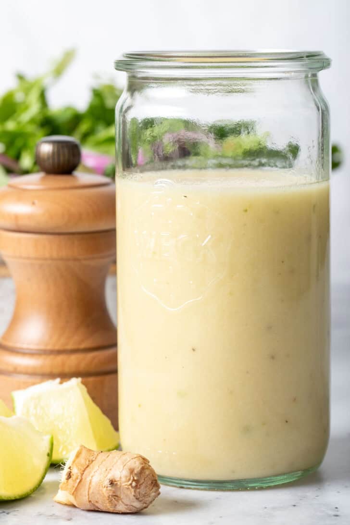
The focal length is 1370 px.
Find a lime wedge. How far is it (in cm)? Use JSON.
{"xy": [67, 417], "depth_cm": 44.0}
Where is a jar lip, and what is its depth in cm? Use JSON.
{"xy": [223, 60], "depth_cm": 40.0}
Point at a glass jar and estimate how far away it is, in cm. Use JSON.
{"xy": [222, 266], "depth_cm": 40.3}
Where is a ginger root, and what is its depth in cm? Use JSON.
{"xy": [108, 482], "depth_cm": 39.0}
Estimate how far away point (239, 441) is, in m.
0.41
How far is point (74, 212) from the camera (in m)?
0.46
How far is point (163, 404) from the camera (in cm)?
41.6
